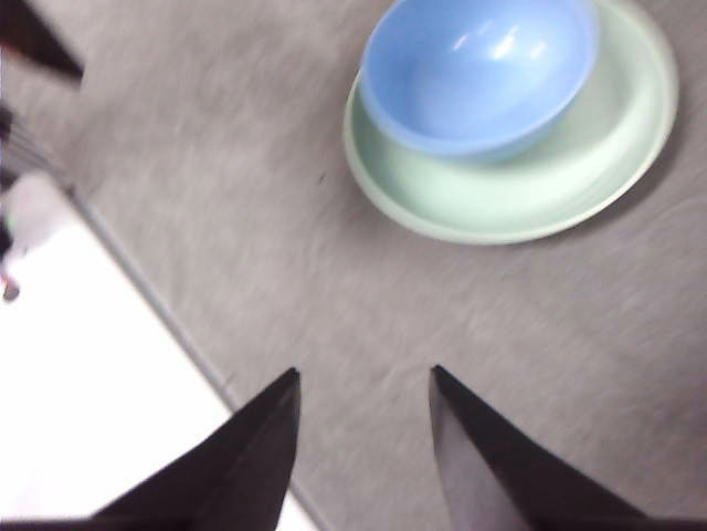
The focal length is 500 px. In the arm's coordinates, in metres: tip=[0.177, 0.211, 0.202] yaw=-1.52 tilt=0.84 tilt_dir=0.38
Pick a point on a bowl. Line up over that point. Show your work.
Bowl: pixel (481, 72)
Spot straight below the gripper: (471, 440)
Offset right in the picture: about 0.027 m
Offset up in the picture: about 0.241 m
Picture right, in the arm's axes = (cos(yaw), sin(yaw)) = (cos(-1.52), sin(-1.52)) = (0.051, -0.999)
Picture up, in the arm's axes = (-sin(yaw), cos(yaw)) = (0.999, 0.051)
Move = offset right * picture right + offset up * picture up = 0.027 * (0.051, -0.999) + 0.241 * (0.999, 0.051) = (0.242, -0.015) m
New position = tip + move = (0.177, 0.211) + (0.242, -0.015) = (0.419, 0.196) m
Distance to move = sqrt(0.242^2 + (-0.015)^2) = 0.242 m
Lined up before moving (within 0.02 m)? 0.242 >= 0.02, so no
